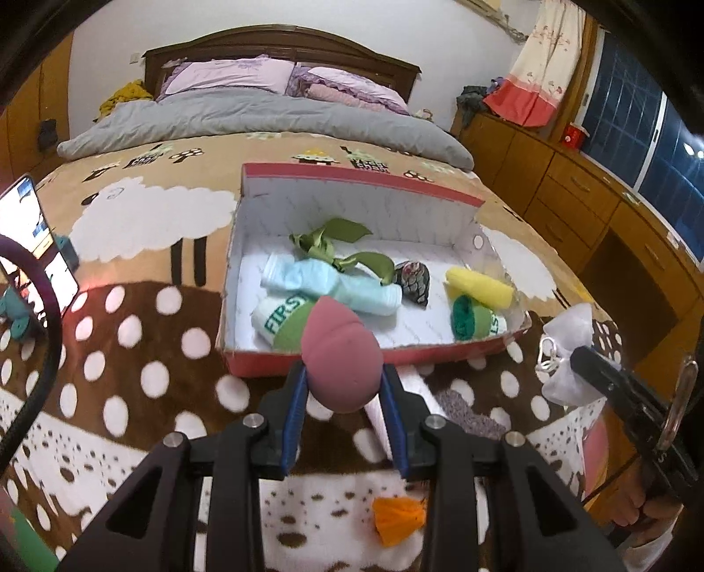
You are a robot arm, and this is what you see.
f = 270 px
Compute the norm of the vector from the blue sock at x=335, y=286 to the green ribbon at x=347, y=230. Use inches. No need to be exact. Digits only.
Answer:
4
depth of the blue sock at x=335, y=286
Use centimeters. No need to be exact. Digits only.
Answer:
21
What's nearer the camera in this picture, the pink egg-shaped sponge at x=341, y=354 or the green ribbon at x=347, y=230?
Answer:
pink egg-shaped sponge
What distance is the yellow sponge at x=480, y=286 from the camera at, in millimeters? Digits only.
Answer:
238
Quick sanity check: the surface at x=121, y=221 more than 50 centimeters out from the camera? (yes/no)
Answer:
No.
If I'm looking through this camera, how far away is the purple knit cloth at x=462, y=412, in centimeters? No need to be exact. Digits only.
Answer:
18
